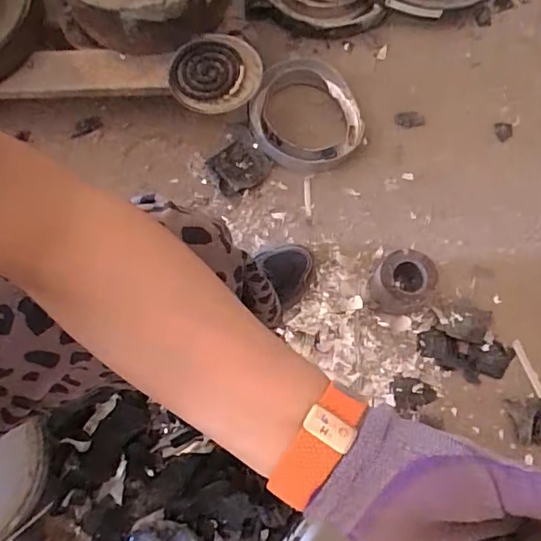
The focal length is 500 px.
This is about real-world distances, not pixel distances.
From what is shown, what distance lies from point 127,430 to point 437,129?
0.73 m

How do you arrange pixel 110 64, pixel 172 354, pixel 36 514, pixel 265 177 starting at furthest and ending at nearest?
pixel 265 177
pixel 110 64
pixel 36 514
pixel 172 354

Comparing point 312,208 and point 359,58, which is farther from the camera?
point 359,58

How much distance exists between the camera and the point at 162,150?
0.88 meters

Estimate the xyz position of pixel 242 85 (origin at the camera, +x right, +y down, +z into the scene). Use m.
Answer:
(-0.043, -0.285, 0.767)

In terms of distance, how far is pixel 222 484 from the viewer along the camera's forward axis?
666 mm

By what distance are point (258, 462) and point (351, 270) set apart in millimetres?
594

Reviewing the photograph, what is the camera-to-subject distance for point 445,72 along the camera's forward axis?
0.92 m

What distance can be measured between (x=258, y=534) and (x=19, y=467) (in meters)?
0.33

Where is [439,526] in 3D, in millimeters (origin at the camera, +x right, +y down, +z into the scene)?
(83, 126, 244)

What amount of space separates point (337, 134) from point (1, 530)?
79.3cm

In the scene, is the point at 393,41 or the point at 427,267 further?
the point at 393,41

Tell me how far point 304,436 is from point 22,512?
0.60 metres

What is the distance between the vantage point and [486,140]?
0.91 m

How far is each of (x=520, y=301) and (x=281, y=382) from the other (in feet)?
2.27

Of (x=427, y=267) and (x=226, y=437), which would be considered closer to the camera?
(x=226, y=437)

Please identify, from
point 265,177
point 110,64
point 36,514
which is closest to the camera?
point 36,514

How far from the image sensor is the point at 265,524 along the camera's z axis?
2.184 ft

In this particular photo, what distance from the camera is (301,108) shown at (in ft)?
2.97

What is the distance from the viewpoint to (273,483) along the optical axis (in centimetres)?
25.4

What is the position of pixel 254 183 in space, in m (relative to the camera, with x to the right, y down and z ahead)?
(-0.027, -0.148, 0.848)

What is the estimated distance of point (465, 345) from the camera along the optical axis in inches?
31.04

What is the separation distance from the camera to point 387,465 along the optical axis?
0.23 metres
